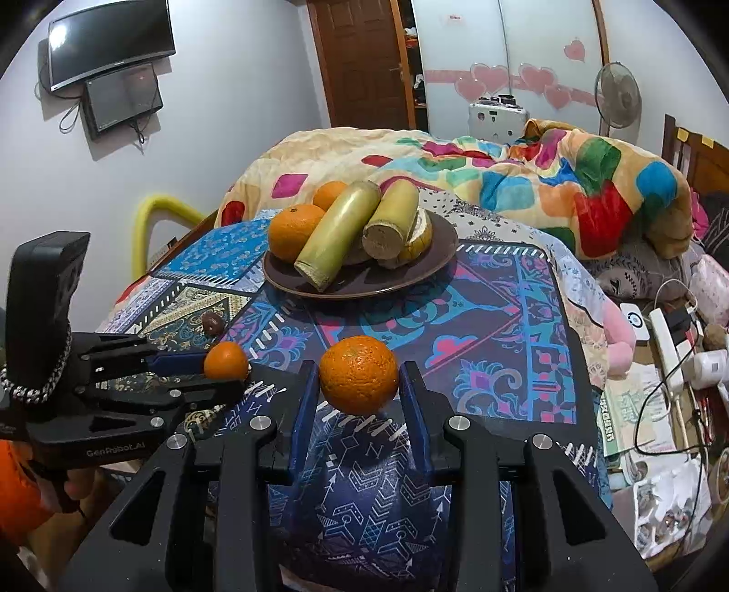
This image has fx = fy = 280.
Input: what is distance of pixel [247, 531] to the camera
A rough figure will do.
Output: 4 centimetres
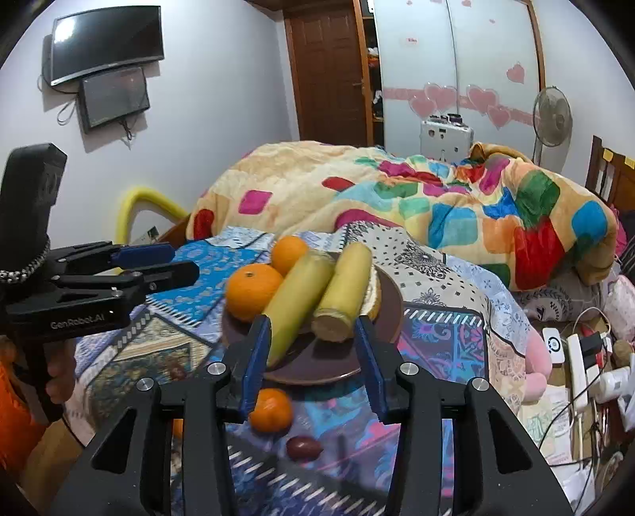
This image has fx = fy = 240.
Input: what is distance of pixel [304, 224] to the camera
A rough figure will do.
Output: 53 centimetres
